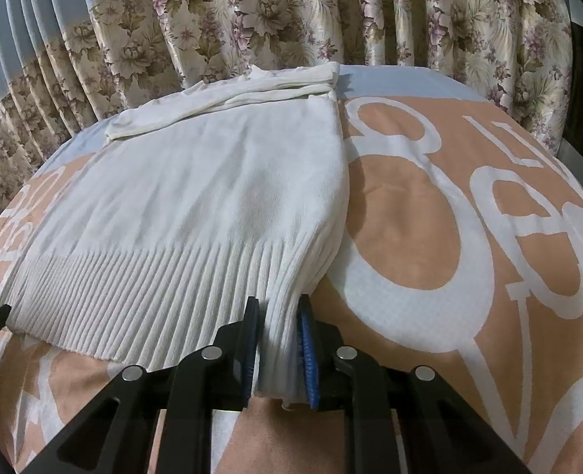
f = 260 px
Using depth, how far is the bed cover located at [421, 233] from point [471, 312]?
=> 57 mm
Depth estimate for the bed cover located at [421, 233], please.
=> 143 mm
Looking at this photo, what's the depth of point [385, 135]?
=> 228 mm
